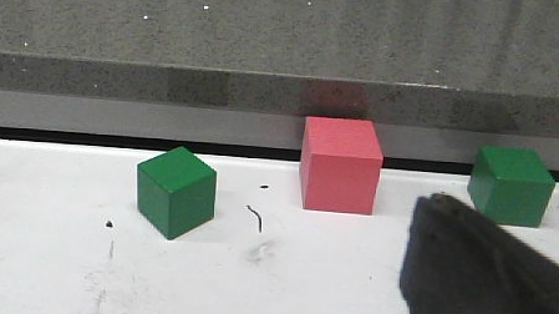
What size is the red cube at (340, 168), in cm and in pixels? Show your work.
Physical size ≈ 8.2 cm
Edge pixels: (338, 210), (344, 118)
Size in the image = √((344 − 338)² + (210 − 118)²) = 92 px
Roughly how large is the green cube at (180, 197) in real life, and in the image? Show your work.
Physical size ≈ 6.5 cm
Edge pixels: (160, 156), (195, 226)
Size in the image = √((195 − 160)² + (226 − 156)²) = 78 px
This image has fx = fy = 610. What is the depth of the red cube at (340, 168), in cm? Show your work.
Depth = focal length × physical size / size in the image = 610 × 8.2 / 92 = 54.4 cm
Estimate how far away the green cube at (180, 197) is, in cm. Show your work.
Depth = focal length × physical size / size in the image = 610 × 6.5 / 78 = 50.8 cm
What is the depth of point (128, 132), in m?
0.607
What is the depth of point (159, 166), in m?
0.501
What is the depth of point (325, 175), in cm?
51.8
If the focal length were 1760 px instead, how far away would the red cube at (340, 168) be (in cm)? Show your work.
Depth = focal length × physical size / size in the image = 1760 × 8.2 / 92 = 156.9 cm
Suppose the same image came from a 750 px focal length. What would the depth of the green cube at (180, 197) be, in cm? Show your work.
Depth = focal length × physical size / size in the image = 750 × 6.5 / 78 = 62.5 cm
